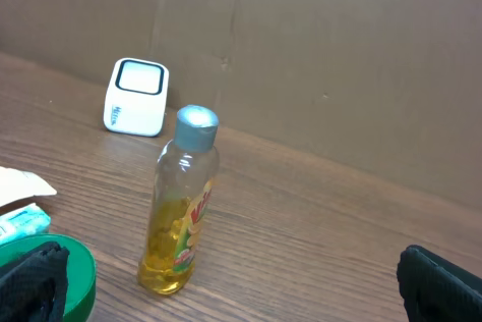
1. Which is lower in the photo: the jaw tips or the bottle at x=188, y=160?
the jaw tips
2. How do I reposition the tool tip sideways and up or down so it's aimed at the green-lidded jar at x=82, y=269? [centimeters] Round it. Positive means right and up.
(-9, -8)
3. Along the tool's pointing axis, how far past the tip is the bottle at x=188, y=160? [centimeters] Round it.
14
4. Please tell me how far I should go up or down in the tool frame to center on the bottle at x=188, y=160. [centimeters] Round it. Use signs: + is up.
-4
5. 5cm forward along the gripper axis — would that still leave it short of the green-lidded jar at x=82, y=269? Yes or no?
yes
